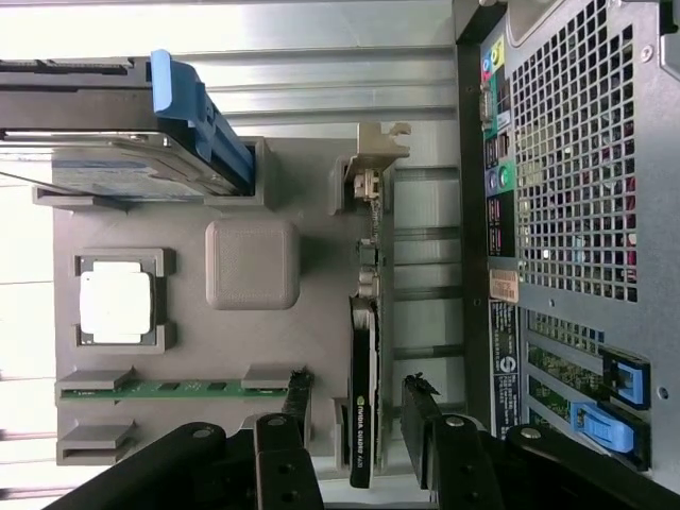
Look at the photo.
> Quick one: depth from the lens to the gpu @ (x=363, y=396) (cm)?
19.9
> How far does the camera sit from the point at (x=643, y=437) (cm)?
13.6
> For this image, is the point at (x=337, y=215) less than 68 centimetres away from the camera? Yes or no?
Yes.
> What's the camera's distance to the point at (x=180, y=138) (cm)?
12.9
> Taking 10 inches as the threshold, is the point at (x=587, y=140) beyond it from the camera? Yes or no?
No.
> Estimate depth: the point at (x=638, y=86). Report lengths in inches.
5.3
